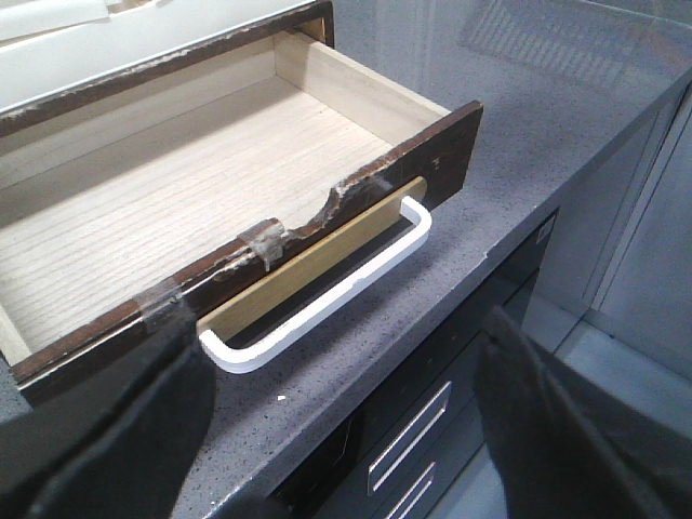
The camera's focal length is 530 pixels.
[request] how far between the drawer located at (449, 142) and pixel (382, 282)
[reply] 0.173 m
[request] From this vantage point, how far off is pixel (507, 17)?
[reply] 0.919 m
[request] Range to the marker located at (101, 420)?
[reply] can't see any marker
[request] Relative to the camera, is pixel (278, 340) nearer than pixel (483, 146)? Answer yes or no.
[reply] yes
